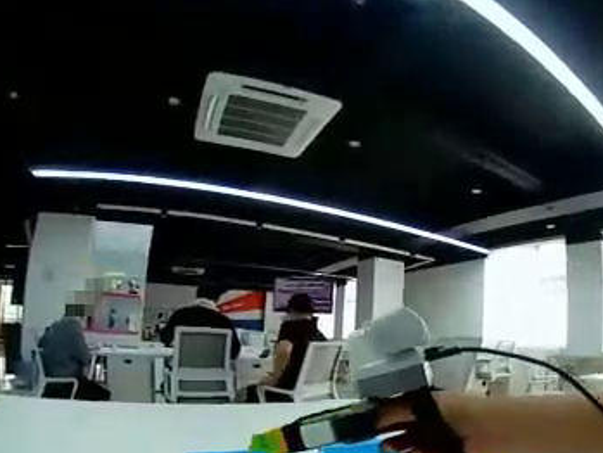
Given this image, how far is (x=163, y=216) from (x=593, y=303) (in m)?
6.111

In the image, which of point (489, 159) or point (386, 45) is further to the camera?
point (489, 159)

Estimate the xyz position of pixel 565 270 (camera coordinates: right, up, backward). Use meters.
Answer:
(3.474, -0.422, -3.920)

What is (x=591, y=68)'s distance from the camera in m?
1.734

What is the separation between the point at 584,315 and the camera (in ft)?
11.626

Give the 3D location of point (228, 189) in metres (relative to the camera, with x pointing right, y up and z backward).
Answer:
(-0.832, 0.444, -4.102)

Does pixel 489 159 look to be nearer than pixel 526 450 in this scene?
No

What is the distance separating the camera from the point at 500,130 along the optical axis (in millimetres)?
2739

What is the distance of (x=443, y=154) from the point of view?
3286 millimetres

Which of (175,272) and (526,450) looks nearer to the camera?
(526,450)

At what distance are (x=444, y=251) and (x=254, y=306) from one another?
300.1cm

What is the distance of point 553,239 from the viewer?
165.28 inches

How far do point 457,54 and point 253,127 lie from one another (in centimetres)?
153.8

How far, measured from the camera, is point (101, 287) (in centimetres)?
357.2

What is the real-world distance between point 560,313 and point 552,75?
351.5cm

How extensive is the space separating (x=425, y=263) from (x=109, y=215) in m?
5.008

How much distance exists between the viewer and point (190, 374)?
2.458 m

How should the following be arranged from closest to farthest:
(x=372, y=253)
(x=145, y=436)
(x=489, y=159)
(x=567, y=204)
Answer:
(x=145, y=436), (x=489, y=159), (x=567, y=204), (x=372, y=253)

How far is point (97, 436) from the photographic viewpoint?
22.77 inches

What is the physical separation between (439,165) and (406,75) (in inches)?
54.90

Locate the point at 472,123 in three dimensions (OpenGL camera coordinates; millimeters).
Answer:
(1339, 930, -2747)

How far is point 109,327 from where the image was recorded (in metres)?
3.436

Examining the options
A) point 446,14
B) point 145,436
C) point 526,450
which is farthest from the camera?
point 446,14
